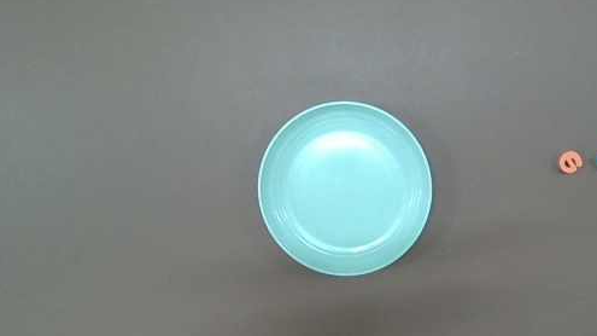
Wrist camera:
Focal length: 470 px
1. 96 mm wide hole, the green plate at (346, 186) pass or not
Answer yes or no.
no
